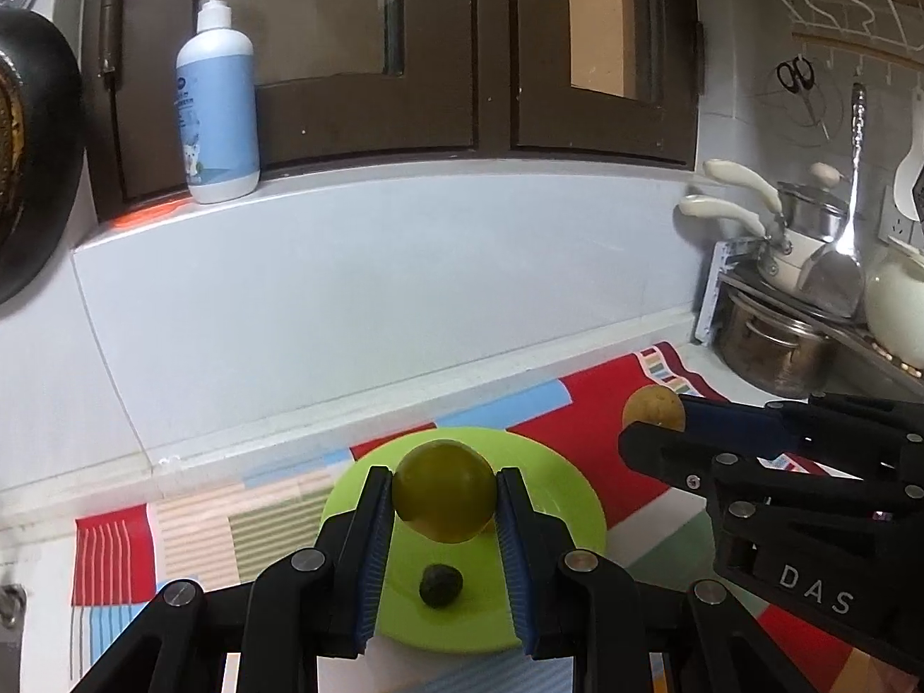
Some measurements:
Is the lime-green plate at (x=565, y=491) closer to the camera than the round green fruit at (x=444, y=489)? Answer closer if so, farther if not.
Farther.
Compared to the brown fruit at (x=653, y=409), is the small dark fruit at (x=441, y=585) more to the left or to the right in this photo?
Left.
Moving the brown fruit at (x=653, y=409) horizontally to reach the round green fruit at (x=444, y=489): right or left?
Left.
Suppose the brown fruit at (x=653, y=409) doesn't move. Would the small dark fruit at (x=441, y=585) have to travel farther from the camera or closer to the camera to reach it?
Closer.
